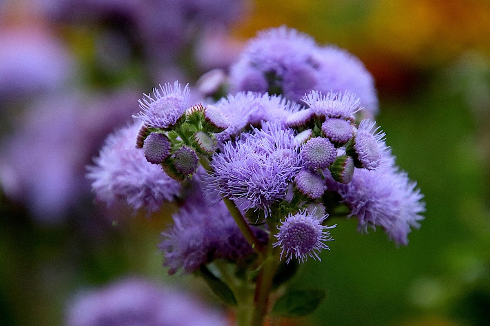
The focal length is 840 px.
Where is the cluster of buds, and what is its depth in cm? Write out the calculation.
Pixel: (333, 140)
Endpoints: (319, 196), (333, 93)
Size in pixels = √((333 − 319)² + (196 − 93)²) = 104 px
Actual size ≈ 1.7 cm
Distance = focal length × actual size / size in pixels = 840 × 1.7 / 104 = 13.7 cm
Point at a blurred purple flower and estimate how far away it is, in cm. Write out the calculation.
Pixel: (300, 68)
Endpoints: (240, 58), (372, 81)
Size in pixels = √((372 − 240)² + (81 − 58)²) = 134 px
Actual size ≈ 2.7 cm
Distance = focal length × actual size / size in pixels = 840 × 2.7 / 134 = 16.9 cm
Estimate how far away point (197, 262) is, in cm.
15.2
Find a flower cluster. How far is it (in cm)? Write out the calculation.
Pixel: (265, 158)
Endpoints: (94, 185), (383, 141)
Size in pixels = √((383 − 94)² + (185 − 141)²) = 292 px
Actual size ≈ 5.0 cm
Distance = focal length × actual size / size in pixels = 840 × 5.0 / 292 = 14.4 cm
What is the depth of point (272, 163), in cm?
13.6
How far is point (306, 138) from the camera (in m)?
0.137
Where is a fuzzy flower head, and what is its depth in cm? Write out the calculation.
Pixel: (203, 235)
Endpoints: (159, 246), (261, 231)
Size in pixels = √((261 − 159)² + (246 − 231)²) = 103 px
Actual size ≈ 1.9 cm
Distance = focal length × actual size / size in pixels = 840 × 1.9 / 103 = 15.5 cm
